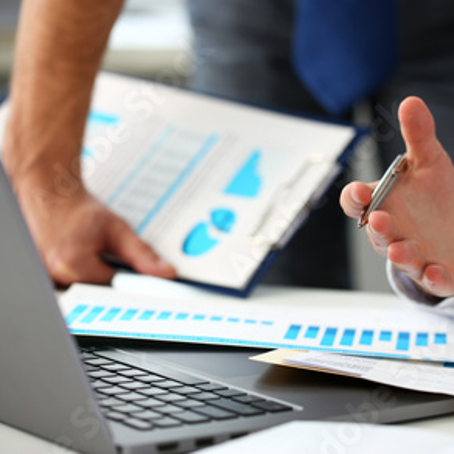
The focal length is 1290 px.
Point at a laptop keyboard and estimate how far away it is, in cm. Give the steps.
Location: (165, 395)
Edges: (90, 380), (293, 409)
Size in pixels = sqrt((293 - 90)^2 + (409 - 380)^2) = 205 px
Real size ≈ 11.8 cm
Distance = focal length * real size / size in pixels = 1290 * 11.8 / 205 = 74.3 cm
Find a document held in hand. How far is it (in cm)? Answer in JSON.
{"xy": [204, 174], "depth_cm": 107.8}
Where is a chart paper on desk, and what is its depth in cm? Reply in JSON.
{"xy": [269, 325], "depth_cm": 87.2}
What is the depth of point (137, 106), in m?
1.163
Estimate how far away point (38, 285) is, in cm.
67.5
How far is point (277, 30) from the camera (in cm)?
141.7
